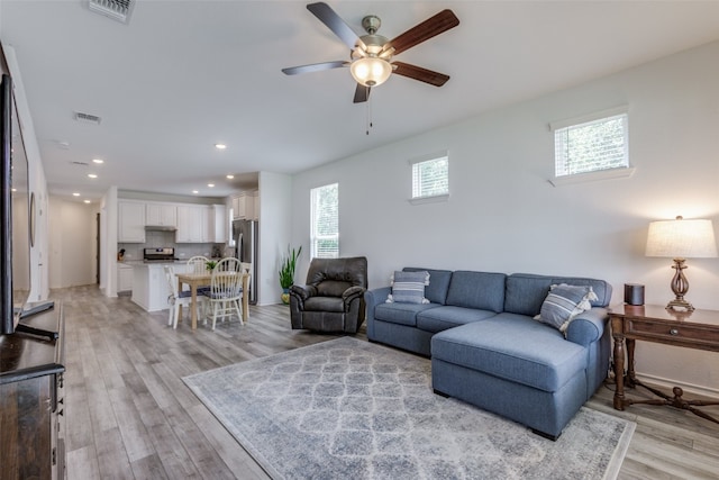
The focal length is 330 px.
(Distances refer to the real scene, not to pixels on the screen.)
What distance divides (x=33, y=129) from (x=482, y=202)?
5.38m

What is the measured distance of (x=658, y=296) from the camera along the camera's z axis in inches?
108

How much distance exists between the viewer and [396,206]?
4.79 m

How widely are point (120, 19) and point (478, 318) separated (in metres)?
3.58

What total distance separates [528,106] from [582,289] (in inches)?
76.8

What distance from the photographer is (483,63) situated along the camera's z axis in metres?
2.73

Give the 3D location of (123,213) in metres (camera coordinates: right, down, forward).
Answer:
(-5.76, -0.66, 8.05)

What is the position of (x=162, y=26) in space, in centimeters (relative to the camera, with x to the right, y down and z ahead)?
(-133, -144, 223)

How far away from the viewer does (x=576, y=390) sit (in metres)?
2.24

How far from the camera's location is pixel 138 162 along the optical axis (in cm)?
564

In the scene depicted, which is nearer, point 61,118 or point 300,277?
point 61,118

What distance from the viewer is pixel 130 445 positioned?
2.02m

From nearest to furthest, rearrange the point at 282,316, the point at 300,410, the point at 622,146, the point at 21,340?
the point at 21,340 → the point at 300,410 → the point at 622,146 → the point at 282,316

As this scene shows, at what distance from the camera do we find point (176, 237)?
8844 mm

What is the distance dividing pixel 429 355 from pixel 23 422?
3076 millimetres

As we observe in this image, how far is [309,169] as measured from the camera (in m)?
6.38

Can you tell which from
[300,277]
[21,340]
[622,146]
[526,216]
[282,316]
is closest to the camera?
[21,340]

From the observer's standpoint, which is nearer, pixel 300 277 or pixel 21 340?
pixel 21 340

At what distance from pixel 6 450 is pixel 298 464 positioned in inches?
51.7

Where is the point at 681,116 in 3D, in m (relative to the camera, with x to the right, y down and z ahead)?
(2.60, -1.00, 2.66)

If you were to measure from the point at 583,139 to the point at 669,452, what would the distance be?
2.53m

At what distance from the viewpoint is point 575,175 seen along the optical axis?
3.13 meters

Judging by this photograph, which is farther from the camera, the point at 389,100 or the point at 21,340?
the point at 389,100
